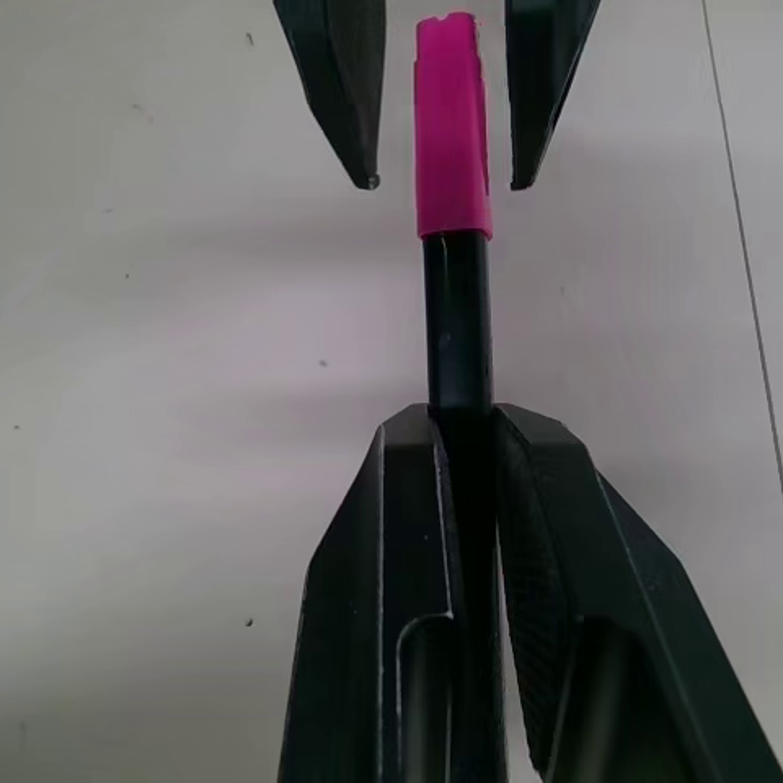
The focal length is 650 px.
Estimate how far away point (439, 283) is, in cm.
9.8
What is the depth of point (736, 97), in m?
0.21
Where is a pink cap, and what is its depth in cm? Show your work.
Location: (452, 199)
Endpoints: (416, 128), (484, 124)
Apparent size = √((484 - 416)² + (128 - 124)²) = 68 px
True size ≈ 1.1 cm
Depth = focal length × true size / apparent size = 650 × 1.1 / 68 = 10.5 cm
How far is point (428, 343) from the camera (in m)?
0.10
